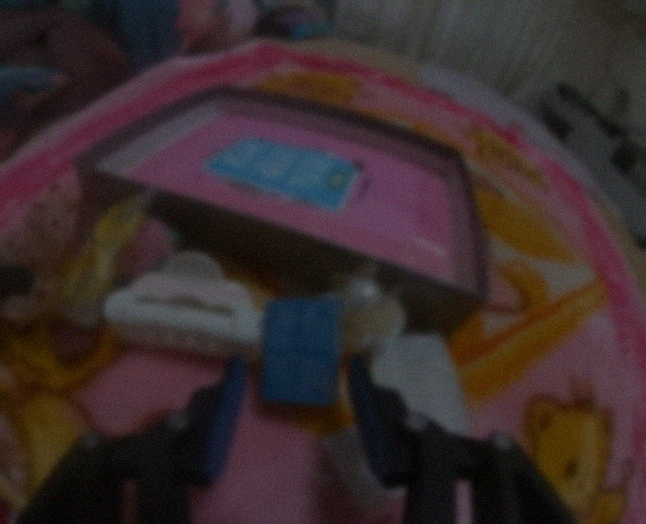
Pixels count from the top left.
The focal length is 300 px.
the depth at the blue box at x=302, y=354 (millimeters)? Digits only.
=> 111
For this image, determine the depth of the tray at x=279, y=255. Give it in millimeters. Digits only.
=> 161
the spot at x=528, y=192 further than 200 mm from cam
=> Yes
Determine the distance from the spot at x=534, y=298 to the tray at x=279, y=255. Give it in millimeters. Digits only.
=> 219
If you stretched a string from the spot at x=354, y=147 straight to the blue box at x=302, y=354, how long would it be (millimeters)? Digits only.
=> 263
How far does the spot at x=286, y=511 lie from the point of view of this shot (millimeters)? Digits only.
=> 90
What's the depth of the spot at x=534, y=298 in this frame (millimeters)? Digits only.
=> 216
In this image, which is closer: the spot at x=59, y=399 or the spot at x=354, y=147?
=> spot at x=59, y=399
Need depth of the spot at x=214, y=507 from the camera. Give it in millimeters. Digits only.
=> 85
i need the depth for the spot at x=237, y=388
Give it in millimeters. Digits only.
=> 98
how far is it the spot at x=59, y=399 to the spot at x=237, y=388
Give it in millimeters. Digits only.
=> 98
